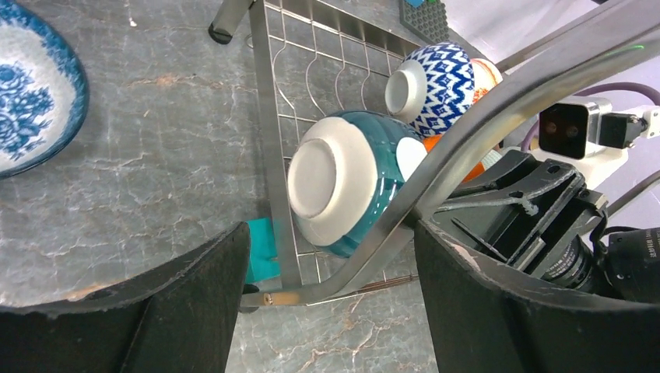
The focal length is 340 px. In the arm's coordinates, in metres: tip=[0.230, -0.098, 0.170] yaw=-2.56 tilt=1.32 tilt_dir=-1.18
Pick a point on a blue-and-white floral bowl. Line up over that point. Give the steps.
Blue-and-white floral bowl: at (44, 89)
Spot straight below the gripper: (212, 271)
Error right in the image ≈ -0.131 m
Error up in the image ≈ 0.104 m
Image right, in the arm's axes = (cos(yaw), sin(yaw)) = (cos(-2.56), sin(-2.56)) = (-0.836, -0.549)
Image up, in the arm's axes = (-sin(yaw), cos(yaw)) = (0.549, -0.836)
Move = error right * image right + error up * image up = -0.131 * (-0.836, -0.549) + 0.104 * (0.549, -0.836) = (0.167, -0.015) m
Target = tip + move = (0.230, -0.098) + (0.167, -0.015) = (0.397, -0.113) m
Length of the move = sqrt(0.167^2 + (-0.015)^2) = 0.168 m
Already lined up (within 0.02 m)? 0.168 >= 0.02, so no
